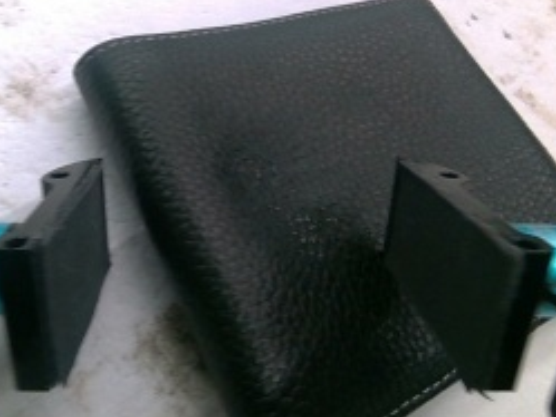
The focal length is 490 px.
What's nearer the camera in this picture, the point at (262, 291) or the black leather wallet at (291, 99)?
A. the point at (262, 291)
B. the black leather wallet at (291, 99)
A.
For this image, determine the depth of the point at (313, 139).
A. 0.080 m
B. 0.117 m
B.
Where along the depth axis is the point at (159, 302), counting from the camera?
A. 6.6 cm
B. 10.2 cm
B.
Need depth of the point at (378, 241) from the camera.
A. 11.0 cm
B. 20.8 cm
A.
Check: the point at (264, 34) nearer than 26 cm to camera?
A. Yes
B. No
A.
